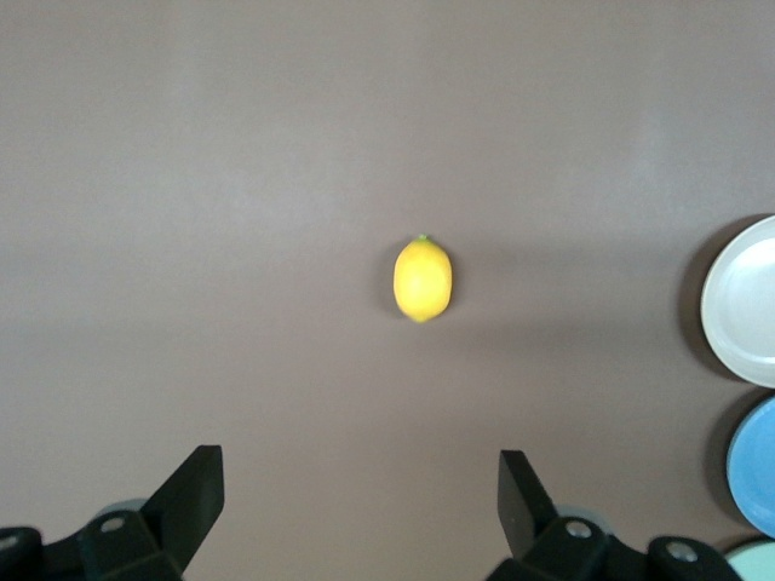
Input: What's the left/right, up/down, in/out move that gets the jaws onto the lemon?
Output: right 44 mm, up 61 mm and forward 329 mm
